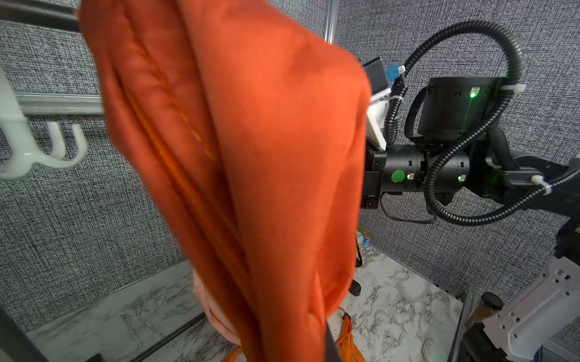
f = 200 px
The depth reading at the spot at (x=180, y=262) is 64.8 cm.
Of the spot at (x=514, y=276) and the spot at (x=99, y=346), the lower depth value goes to the spot at (x=99, y=346).
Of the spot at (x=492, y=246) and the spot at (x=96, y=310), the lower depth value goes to the spot at (x=96, y=310).
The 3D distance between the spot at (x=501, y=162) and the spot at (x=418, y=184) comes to 8.6 cm.
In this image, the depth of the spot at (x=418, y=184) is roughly 23.6 cm.
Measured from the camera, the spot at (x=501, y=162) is 22.0 cm away.
